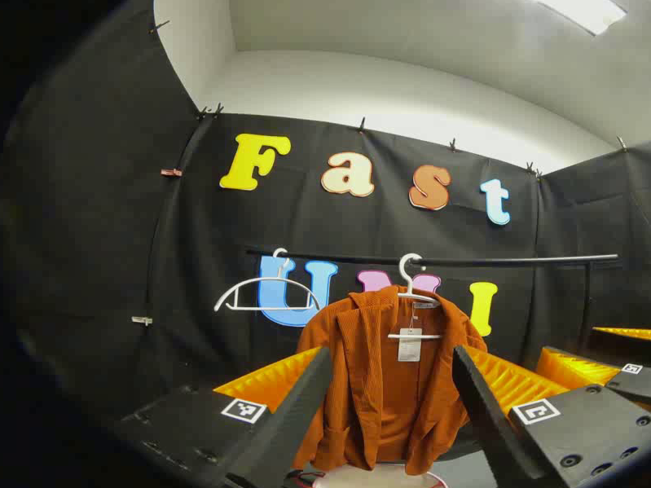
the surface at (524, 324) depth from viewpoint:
909 mm
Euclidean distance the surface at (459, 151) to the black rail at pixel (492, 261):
1030 mm
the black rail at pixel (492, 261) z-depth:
387 mm
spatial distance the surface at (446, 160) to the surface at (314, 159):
643 mm
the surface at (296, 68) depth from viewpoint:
1775 mm
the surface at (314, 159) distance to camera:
1128 mm
